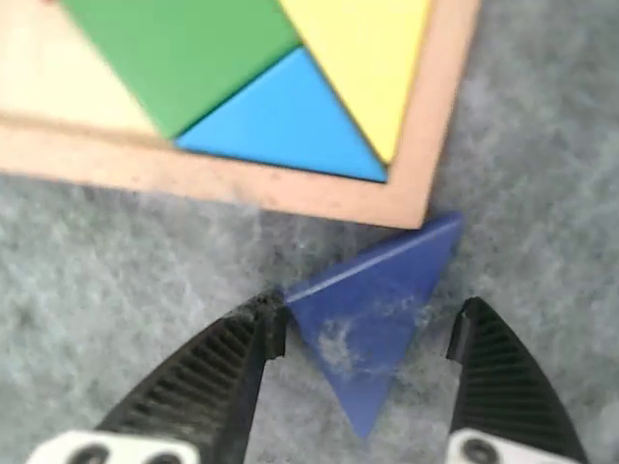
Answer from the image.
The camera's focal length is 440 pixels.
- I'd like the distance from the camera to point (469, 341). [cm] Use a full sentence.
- In camera coordinates, point (469, 341) has a depth of 10.4 cm.
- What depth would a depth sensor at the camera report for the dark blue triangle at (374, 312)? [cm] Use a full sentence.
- The depth at the dark blue triangle at (374, 312) is 11.6 cm.
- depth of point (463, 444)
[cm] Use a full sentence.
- Looking through the camera, point (463, 444) is about 7.5 cm away.
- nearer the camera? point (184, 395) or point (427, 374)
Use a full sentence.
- In this photo, of point (184, 395) and point (427, 374), the one closer to the camera is point (184, 395).
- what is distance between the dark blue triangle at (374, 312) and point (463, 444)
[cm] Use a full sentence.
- The distance separating the dark blue triangle at (374, 312) and point (463, 444) is roughly 4.4 cm.
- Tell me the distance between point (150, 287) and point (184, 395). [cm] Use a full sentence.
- A string stretched from point (150, 287) to point (184, 395) would measure 3.9 cm.
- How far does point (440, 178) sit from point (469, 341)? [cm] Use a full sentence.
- The segment joining point (469, 341) and point (440, 178) has a length of 4.0 cm.
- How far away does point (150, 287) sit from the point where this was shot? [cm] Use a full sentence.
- In camera coordinates, point (150, 287) has a depth of 11.9 cm.
